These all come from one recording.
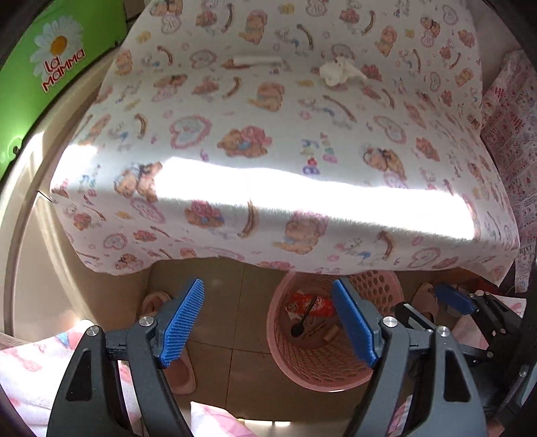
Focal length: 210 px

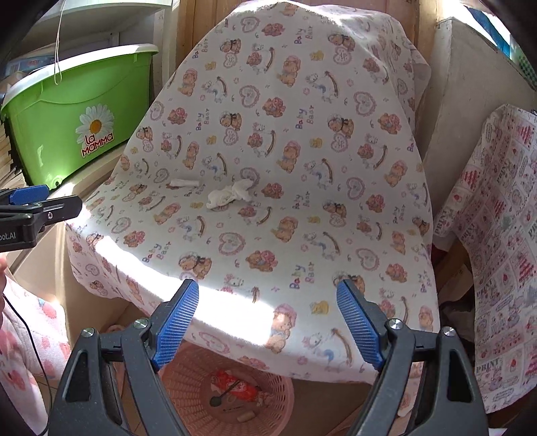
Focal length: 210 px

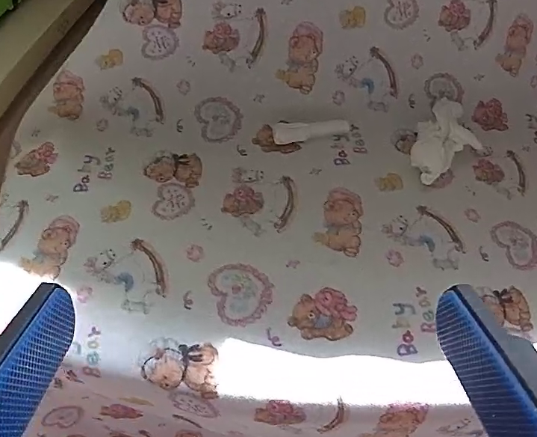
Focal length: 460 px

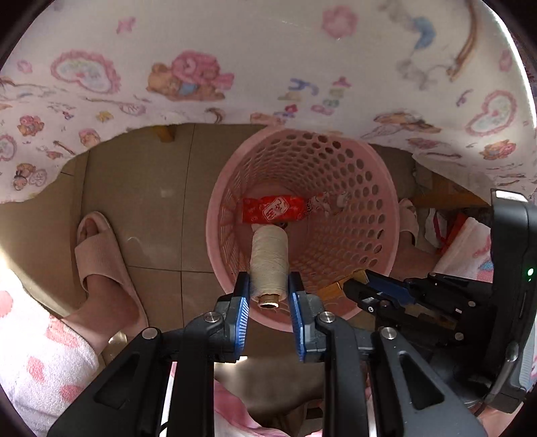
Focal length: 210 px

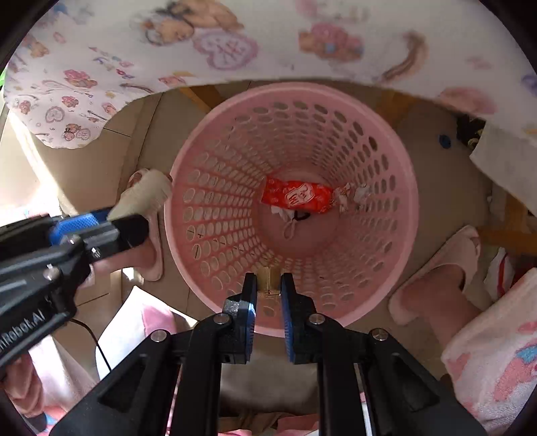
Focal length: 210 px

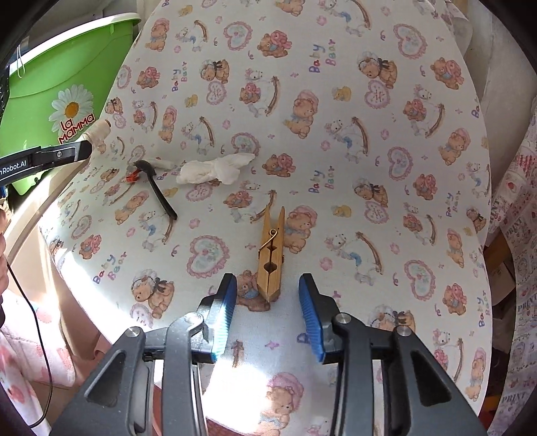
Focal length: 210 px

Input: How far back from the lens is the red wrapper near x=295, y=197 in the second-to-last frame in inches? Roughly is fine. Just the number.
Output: 14
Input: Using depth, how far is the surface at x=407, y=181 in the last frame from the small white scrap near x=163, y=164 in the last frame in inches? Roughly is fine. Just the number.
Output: 11
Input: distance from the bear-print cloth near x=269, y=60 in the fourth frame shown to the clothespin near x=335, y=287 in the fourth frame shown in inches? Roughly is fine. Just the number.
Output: 7
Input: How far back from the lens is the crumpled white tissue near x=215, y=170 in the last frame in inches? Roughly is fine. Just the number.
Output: 7
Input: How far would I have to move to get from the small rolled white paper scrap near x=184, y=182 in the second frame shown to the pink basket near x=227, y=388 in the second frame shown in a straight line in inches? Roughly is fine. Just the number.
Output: 20
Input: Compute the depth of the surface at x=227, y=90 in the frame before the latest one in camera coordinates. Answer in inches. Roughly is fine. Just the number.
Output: 15
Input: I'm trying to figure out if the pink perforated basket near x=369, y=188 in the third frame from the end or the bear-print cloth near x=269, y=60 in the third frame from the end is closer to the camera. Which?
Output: bear-print cloth
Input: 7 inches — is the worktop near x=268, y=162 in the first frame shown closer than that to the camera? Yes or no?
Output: Yes
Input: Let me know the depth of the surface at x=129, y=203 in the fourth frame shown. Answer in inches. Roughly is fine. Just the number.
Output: 14
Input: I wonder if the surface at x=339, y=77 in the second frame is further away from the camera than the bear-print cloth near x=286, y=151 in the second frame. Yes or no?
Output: No
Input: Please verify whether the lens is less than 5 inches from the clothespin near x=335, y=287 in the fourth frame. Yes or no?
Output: No
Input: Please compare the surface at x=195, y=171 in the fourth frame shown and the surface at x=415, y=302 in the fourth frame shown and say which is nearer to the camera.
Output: surface at x=415, y=302 in the fourth frame shown
